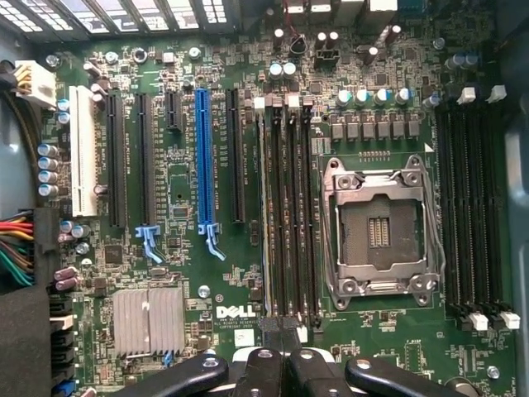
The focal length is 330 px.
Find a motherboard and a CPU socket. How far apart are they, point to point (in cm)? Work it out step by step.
Motherboard: pixel (265, 174), depth ≈ 22.5 cm
CPU socket: pixel (378, 231), depth ≈ 22.3 cm
Gap in the image plane ≈ 8.7 cm
Depth gap = 22.5 - 22.3 = 0.2 cm
Straight-line distance = √(gap in the image plane² + depth gap²) = √(8.7² + 0.2²) = 8.7 cm
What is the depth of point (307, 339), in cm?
22.1
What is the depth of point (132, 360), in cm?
22.2
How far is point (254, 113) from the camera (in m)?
0.227
